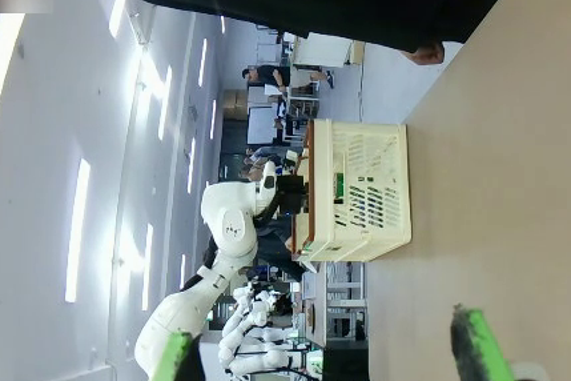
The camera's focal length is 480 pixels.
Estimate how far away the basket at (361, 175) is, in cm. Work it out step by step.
Real size ≈ 17.5 cm
Edge pixels: (313, 189), (409, 196)
Size in the image = √((409 − 313)² + (196 − 189)²) = 96 px
Depth = focal length × real size ÷ size in the image = 480 × 17.5 ÷ 96 = 87.5 cm
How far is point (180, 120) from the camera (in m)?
4.495
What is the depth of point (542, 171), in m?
0.469
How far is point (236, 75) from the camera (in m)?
4.765
